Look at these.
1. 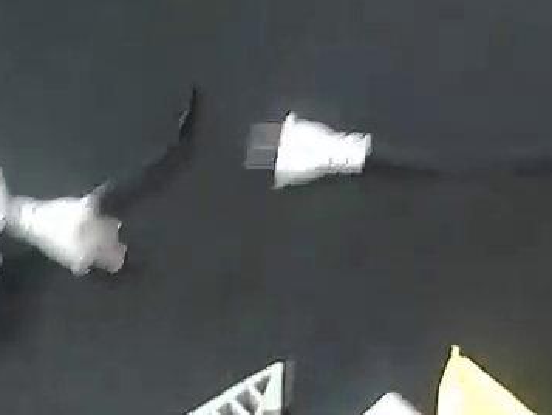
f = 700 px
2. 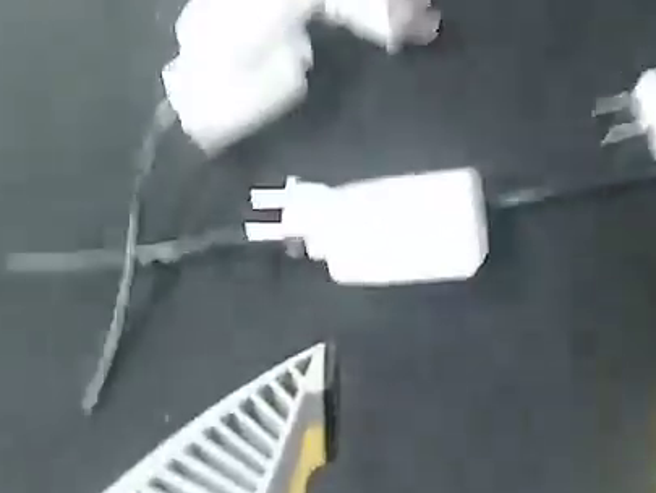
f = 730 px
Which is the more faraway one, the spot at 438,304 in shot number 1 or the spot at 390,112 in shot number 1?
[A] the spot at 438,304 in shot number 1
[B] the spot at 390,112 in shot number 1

[B] the spot at 390,112 in shot number 1

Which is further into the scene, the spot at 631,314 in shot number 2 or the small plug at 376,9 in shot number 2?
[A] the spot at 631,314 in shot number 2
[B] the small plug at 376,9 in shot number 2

[B] the small plug at 376,9 in shot number 2

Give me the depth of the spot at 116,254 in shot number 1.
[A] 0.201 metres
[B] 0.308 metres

[B] 0.308 metres

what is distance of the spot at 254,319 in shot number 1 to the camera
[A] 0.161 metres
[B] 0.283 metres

[B] 0.283 metres

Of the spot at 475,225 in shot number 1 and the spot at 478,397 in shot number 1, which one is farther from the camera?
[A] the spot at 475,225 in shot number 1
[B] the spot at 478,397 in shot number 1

[A] the spot at 475,225 in shot number 1

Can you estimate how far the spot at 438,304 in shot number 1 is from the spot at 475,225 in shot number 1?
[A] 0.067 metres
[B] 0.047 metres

[B] 0.047 metres

